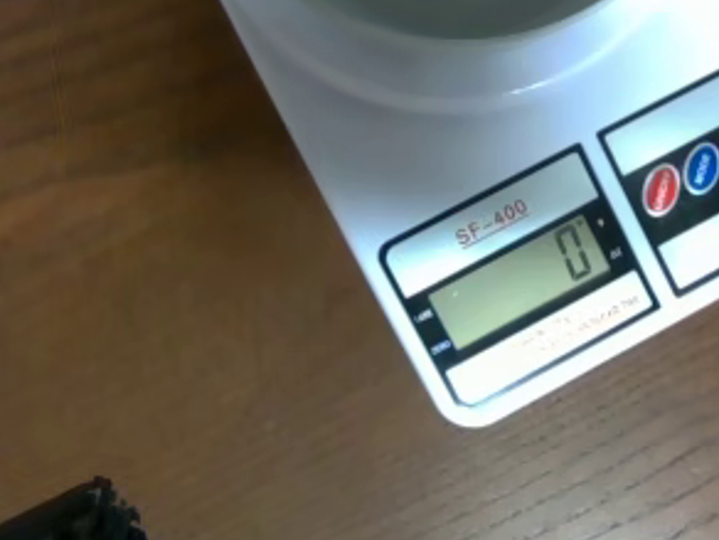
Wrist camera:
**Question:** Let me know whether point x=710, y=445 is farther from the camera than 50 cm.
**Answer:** no

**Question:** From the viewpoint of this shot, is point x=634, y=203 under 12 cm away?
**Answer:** no

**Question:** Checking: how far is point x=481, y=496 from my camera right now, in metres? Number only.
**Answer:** 0.249

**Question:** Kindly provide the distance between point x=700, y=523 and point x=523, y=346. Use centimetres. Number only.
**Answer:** 8.4

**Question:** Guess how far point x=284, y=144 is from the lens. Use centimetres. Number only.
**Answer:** 26.1

